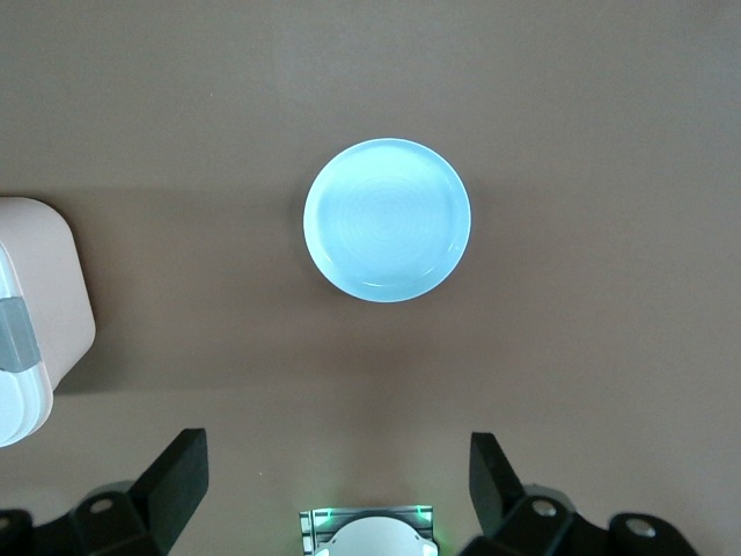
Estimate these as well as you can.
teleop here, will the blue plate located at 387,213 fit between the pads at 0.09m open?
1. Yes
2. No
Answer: 2
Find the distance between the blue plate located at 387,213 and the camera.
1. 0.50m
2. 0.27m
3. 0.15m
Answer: 1
